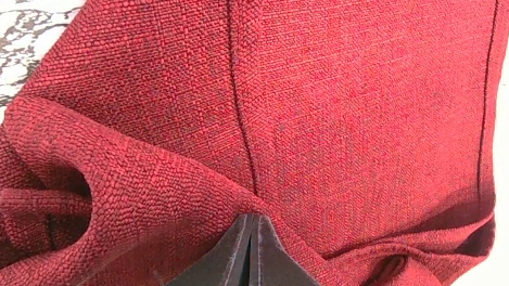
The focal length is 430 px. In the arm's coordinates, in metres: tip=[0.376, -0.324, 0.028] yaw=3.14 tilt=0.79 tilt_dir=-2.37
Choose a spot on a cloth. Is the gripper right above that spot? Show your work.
Cloth: at (290, 64)
Spot straight below the gripper: (241, 218)
Error right in the picture ≈ 0.022 m
Error up in the picture ≈ 0.053 m
Picture right, in the arm's axes = (cos(yaw), sin(yaw)) = (cos(3.14), sin(3.14)) = (-1.000, 0.002)
Picture up, in the arm's axes = (-sin(yaw), cos(yaw)) = (-0.002, -1.000)
Move = error right × picture right + error up × picture up = 0.022 × (-1.000, 0.002) + 0.053 × (-0.002, -1.000) = (-0.022, -0.053) m
New position = tip + move = (0.376, -0.324) + (-0.022, -0.053) = (0.354, -0.377) m
Length of the move = √((-0.022)² + (-0.053)²) = 0.057 m
Lined up (within 0.02 m)? 0.057 ≥ 0.02, so no
